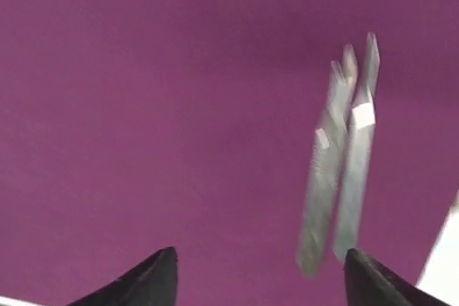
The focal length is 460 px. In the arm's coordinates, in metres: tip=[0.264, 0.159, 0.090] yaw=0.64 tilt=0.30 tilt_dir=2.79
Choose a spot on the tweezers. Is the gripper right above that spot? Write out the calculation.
Tweezers: at (326, 164)
Going straight down, the gripper lands at: (292, 128)
Gap right in the picture ≈ 0.018 m
Gap up in the picture ≈ -0.018 m
Picture right, in the arm's axes = (cos(yaw), sin(yaw)) = (cos(0.64), sin(0.64)) = (0.802, 0.597)
Picture up, in the arm's axes = (-sin(yaw), cos(yaw)) = (-0.597, 0.802)
Move = gap right × picture right + gap up × picture up = 0.018 × (0.802, 0.597) + (-0.018) × (-0.597, 0.802) = (0.025, -0.004) m
Target = tip + move = (0.264, 0.159) + (0.025, -0.004) = (0.289, 0.155) m
Length of the move = √(0.025² + (-0.004)²) = 0.025 m
Lined up (within 0.02 m)? 0.025 ≥ 0.02, so no
